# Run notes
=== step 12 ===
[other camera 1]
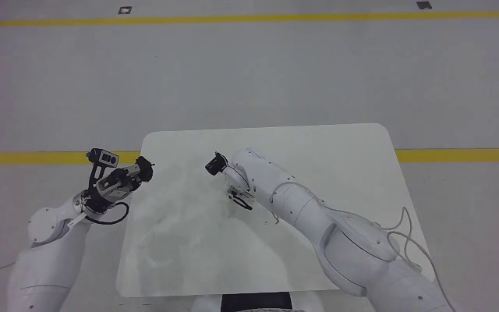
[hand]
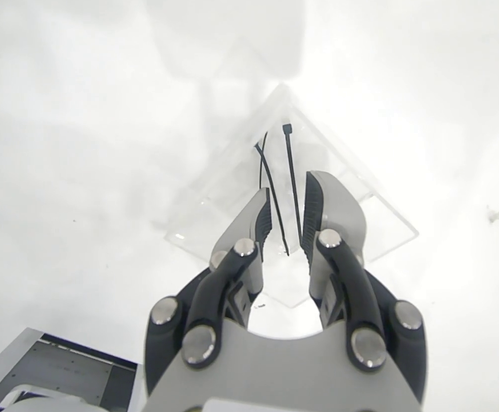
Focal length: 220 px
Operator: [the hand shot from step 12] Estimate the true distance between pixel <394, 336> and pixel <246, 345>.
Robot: 4.2cm.
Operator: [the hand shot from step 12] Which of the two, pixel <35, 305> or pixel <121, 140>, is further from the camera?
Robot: Pixel <35, 305>.
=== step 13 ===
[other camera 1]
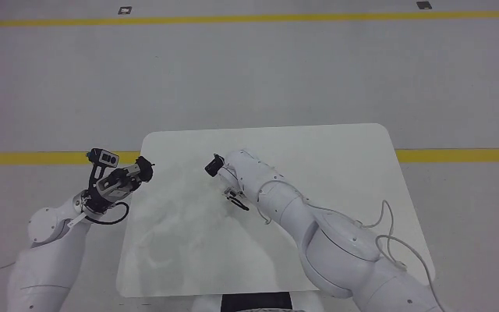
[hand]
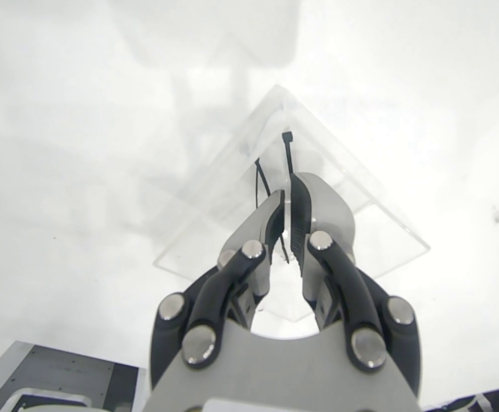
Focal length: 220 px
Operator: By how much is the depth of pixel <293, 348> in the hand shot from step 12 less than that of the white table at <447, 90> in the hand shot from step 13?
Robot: 2.3cm.
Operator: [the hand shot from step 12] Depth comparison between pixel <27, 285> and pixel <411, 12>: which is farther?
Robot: Pixel <27, 285>.
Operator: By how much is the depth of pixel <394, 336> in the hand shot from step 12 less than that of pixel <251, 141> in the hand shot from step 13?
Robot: 5.2cm.
